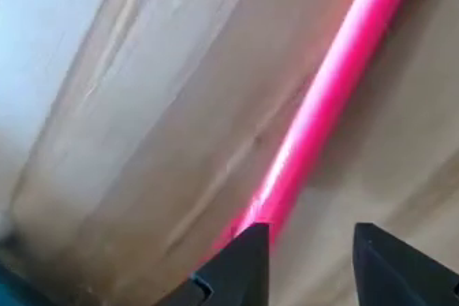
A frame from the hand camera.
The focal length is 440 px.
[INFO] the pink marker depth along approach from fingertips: 18 millimetres.
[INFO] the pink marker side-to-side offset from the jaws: Right: 4 millimetres.
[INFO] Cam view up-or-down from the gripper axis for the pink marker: Up.
